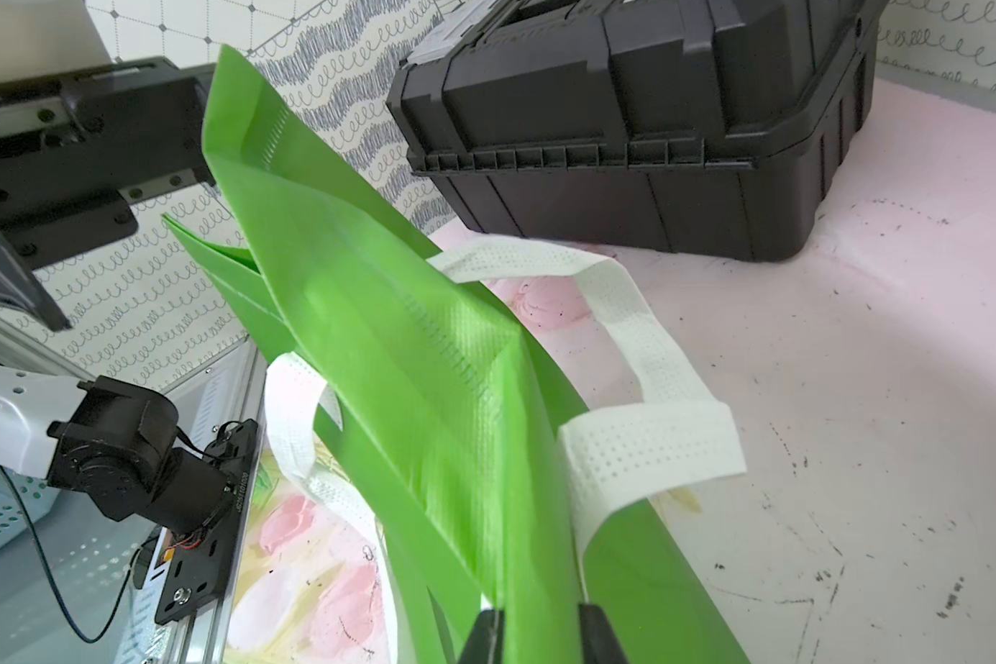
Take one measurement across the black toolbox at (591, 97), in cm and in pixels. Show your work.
True span ≈ 42.3 cm
Edges: (388, 97), (870, 97)
Span in pixels = 870 − 388 = 482 px
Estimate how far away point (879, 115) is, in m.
0.41
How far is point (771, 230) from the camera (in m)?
0.34
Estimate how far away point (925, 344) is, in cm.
28.2
